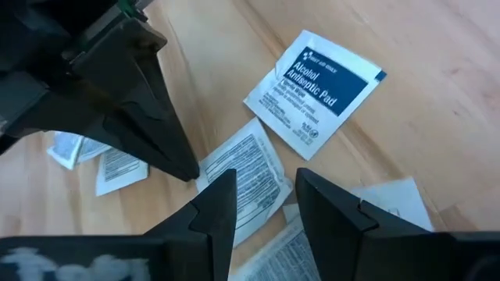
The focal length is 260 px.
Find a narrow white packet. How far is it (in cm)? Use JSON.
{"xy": [322, 79], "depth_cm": 11.7}
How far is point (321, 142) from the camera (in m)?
0.109
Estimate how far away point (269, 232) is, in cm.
11.1
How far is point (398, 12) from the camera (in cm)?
10.8
